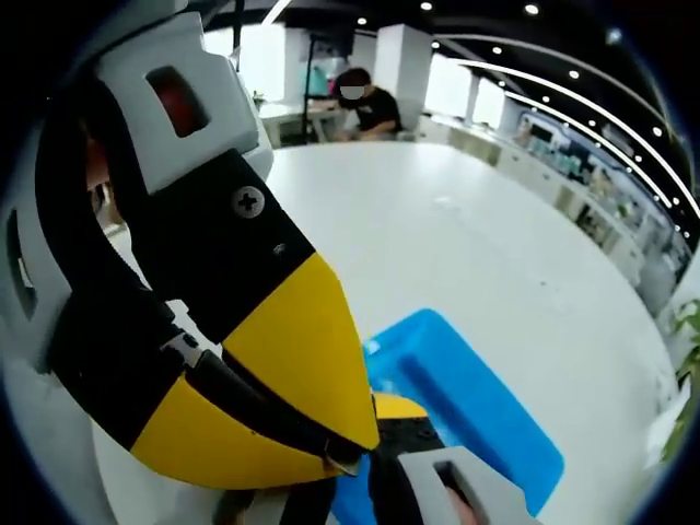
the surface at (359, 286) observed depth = 23.9cm
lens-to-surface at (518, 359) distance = 18.6cm
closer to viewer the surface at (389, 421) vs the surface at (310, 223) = The surface at (389, 421)
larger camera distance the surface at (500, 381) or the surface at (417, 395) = The surface at (417, 395)
